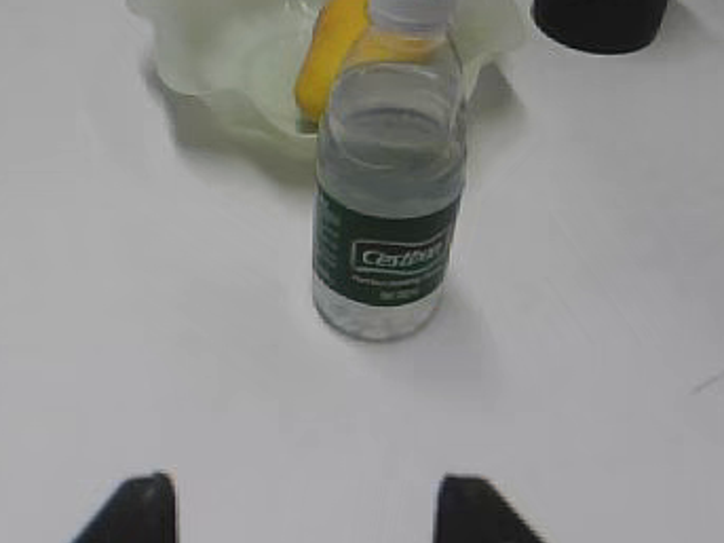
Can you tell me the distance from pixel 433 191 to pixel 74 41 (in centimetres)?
29.9

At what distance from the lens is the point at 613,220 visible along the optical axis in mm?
533

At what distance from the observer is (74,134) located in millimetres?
545

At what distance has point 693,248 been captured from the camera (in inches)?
20.61

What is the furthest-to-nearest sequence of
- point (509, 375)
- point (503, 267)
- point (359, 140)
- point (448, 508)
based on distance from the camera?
point (503, 267) → point (509, 375) → point (359, 140) → point (448, 508)

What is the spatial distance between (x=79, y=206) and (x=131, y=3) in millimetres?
120

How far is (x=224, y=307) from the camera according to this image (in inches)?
18.47

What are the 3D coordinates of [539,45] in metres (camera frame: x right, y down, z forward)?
(0.106, -0.136, 0.638)

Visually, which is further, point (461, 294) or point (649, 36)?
point (649, 36)

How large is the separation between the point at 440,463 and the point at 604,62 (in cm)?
31.0

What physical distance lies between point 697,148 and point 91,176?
1.060 ft

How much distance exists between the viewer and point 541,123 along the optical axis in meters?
0.584

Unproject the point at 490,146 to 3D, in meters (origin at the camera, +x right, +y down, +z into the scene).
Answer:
(0.069, -0.067, 0.567)

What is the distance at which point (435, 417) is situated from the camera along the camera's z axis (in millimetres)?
438

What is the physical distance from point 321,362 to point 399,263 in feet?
0.197

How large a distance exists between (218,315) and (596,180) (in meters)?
0.216

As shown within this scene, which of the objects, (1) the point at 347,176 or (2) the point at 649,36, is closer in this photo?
(1) the point at 347,176

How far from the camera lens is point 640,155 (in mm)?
571

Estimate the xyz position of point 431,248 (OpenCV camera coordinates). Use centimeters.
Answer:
(2.8, -1.0, 42.8)

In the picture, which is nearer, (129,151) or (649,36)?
(129,151)

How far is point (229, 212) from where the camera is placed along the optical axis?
513 mm

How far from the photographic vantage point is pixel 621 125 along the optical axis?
58.8cm

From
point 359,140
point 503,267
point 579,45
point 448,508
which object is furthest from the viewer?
point 579,45
